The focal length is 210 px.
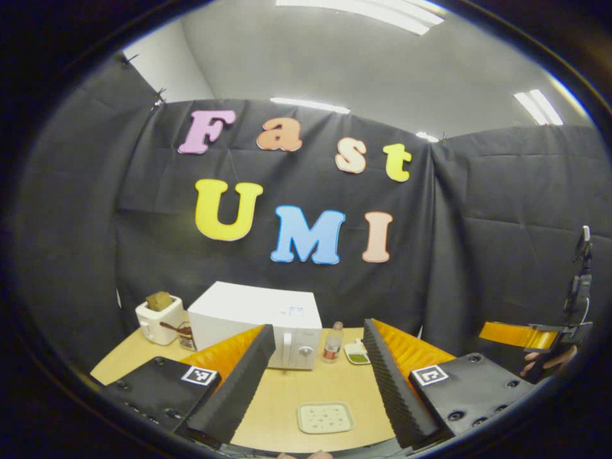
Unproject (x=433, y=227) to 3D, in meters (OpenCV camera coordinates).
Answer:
(0.793, -0.019, 1.095)

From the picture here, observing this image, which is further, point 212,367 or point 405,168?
point 405,168

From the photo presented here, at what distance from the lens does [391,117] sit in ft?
7.635

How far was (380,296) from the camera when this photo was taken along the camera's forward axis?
1137mm

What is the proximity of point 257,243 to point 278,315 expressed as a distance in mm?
512

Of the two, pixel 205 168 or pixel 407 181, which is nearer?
pixel 205 168

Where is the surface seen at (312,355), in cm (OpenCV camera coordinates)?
(1.3, 48.7, 57.0)

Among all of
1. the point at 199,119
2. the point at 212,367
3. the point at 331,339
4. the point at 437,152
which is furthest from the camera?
the point at 437,152

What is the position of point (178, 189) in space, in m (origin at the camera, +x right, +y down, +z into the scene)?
(-0.697, -0.251, 0.934)

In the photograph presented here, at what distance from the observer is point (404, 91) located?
1795 mm

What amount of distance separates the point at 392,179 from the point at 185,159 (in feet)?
4.144

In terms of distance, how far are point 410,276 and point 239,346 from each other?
50.07 inches

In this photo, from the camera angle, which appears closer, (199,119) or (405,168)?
(199,119)

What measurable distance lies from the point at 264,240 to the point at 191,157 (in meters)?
0.691

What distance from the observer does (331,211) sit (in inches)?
43.43

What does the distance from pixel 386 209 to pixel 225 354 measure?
1.209m

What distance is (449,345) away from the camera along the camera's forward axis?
0.697 meters

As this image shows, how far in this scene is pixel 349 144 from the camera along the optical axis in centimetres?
112.2

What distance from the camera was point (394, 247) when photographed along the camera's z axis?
116.4 centimetres

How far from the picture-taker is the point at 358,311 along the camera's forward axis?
1.112 m

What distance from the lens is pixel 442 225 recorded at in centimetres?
100.7

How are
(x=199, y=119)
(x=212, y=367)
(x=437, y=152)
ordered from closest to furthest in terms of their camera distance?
1. (x=212, y=367)
2. (x=199, y=119)
3. (x=437, y=152)

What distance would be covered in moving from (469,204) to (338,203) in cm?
74.6
